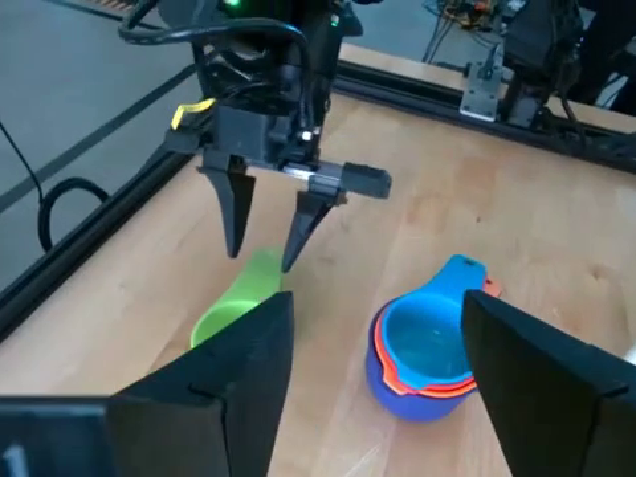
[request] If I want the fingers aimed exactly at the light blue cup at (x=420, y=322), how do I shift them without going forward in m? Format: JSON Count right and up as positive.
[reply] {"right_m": 0.048, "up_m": -0.105}
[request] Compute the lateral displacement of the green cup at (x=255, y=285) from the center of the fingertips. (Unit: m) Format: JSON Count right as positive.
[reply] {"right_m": -0.080}
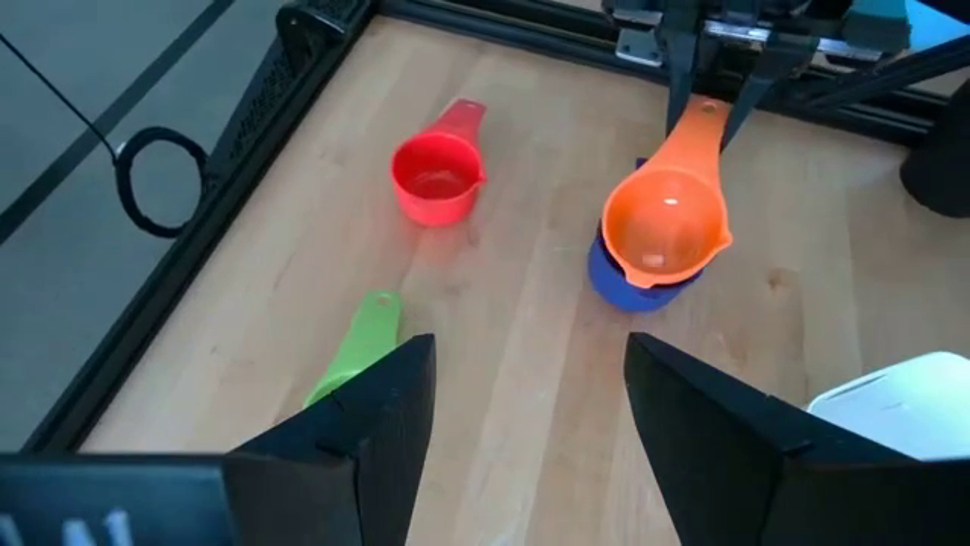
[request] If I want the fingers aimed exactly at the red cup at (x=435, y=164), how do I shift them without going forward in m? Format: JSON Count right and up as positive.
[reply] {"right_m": -0.059, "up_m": 0.001}
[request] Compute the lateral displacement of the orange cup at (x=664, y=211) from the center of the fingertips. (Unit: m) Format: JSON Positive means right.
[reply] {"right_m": 0.111}
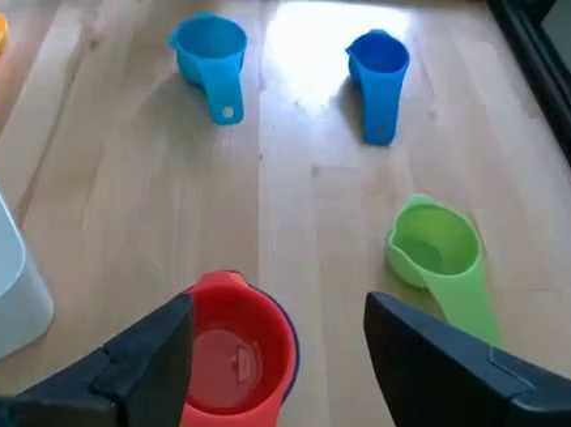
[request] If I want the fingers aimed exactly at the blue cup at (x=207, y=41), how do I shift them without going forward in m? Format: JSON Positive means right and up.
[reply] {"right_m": -0.042, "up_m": 0.091}
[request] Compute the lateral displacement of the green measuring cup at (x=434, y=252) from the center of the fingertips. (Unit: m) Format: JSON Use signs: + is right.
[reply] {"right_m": 0.145}
